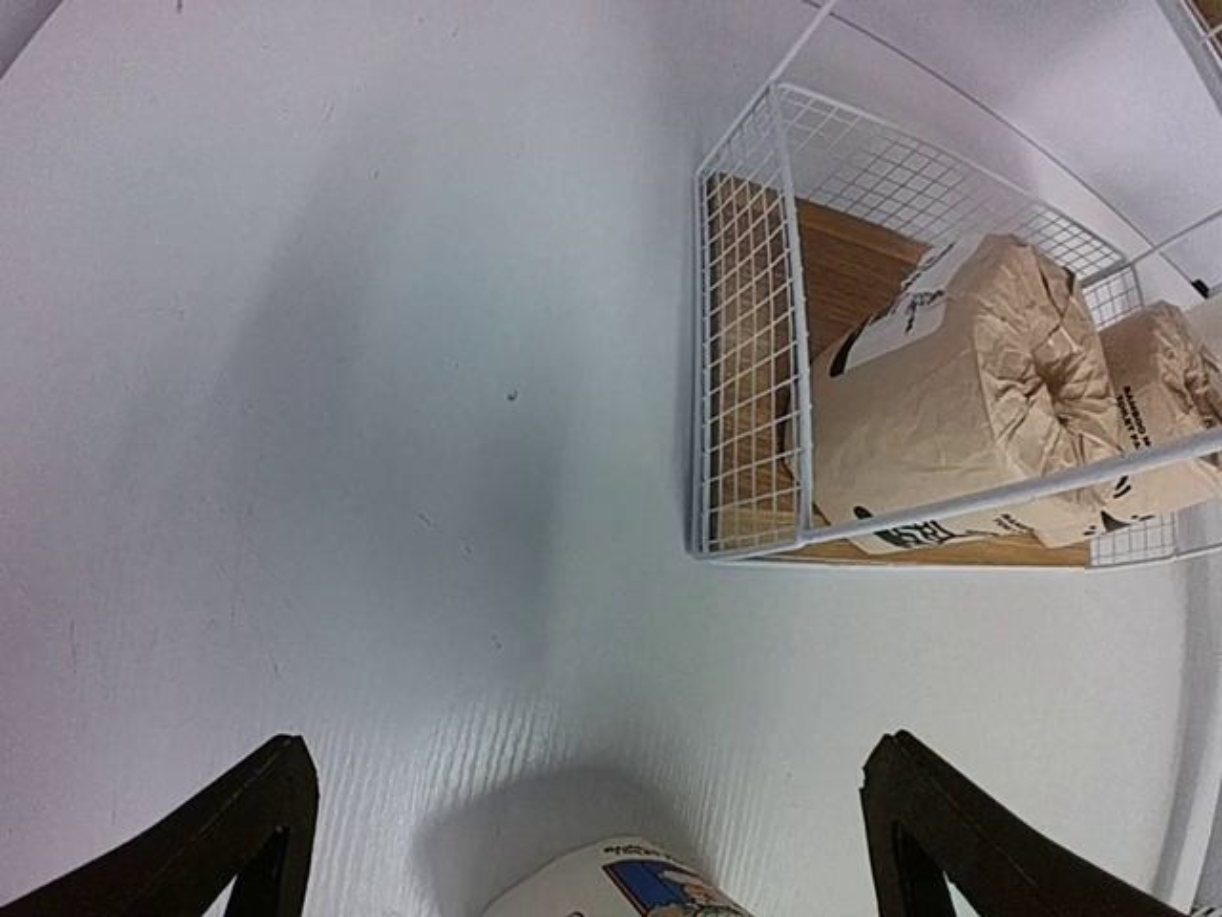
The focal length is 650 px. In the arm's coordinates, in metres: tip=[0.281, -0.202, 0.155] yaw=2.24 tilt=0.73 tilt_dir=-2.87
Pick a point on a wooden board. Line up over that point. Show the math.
Wooden board: at (854, 262)
Where the gripper would land: (458, 668)
Error right in the image ≈ 0.198 m
Error up in the image ≈ 0.200 m
Image right, in the arm's axes = (cos(yaw), sin(yaw)) = (cos(2.24), sin(2.24)) = (-0.620, 0.784)
Image up, in the arm's axes = (-sin(yaw), cos(yaw)) = (-0.784, -0.620)
Move = error right × image right + error up × image up = 0.198 × (-0.620, 0.784) + 0.200 × (-0.784, -0.620) = (-0.280, 0.031) m
Goal = tip + move = (0.281, -0.202) + (-0.280, 0.031) = (0.001, -0.171) m
Distance to move = √((-0.280)² + 0.031²) = 0.282 m
Lined up before moving (within 0.02 m)? 0.282 ≥ 0.02, so no
